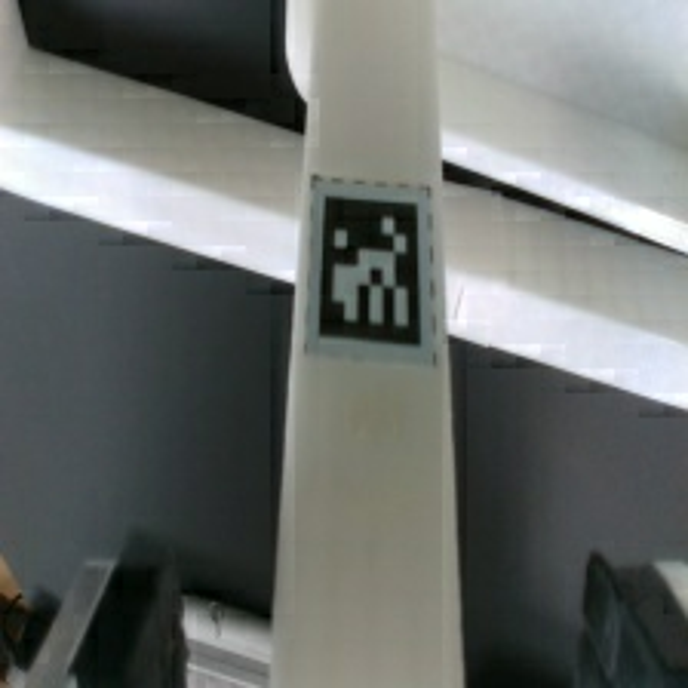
Tell me the width of the square tag seen at x=370, y=296 in the real world. Answer in cm. 2.6 cm
Find the distance between the square tag seen at x=370, y=296 and the camera. Answer in cm. 10.3 cm
